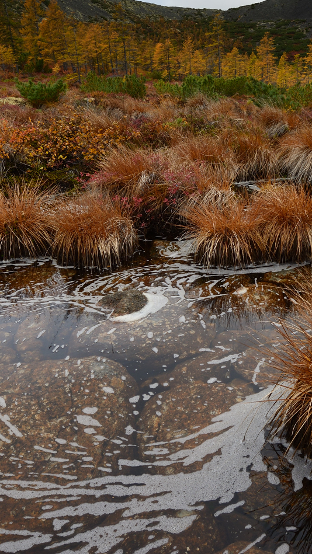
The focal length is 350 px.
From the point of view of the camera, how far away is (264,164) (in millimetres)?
8552

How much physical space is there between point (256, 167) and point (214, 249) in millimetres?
4676

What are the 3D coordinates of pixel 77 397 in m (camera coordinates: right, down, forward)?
(-0.62, 0.94, 2.85)

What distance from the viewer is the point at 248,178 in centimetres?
870

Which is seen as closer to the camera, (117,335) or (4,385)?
(4,385)

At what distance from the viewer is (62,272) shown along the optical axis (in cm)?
505

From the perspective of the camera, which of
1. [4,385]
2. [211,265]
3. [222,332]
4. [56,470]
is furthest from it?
[211,265]

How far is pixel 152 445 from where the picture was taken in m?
2.46

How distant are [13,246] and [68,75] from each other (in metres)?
33.7

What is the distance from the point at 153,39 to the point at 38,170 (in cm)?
5605

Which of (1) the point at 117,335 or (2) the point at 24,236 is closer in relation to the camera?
(1) the point at 117,335

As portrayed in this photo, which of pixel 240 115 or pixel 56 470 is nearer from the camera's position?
pixel 56 470

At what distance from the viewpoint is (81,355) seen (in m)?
3.34

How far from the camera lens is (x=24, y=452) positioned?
7.86ft

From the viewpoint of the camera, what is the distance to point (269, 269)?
16.1ft

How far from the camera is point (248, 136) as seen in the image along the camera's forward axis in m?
8.94

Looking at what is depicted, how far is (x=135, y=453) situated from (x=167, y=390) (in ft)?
1.97

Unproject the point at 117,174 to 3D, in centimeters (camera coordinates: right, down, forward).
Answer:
(-73, -193, 649)

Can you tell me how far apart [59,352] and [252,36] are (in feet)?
265

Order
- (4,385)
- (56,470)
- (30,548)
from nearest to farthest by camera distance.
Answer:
(30,548) → (56,470) → (4,385)

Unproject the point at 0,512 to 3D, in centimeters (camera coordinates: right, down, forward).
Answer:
(-86, 130, 205)

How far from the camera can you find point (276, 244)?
197 inches

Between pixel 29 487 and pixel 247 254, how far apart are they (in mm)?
3789
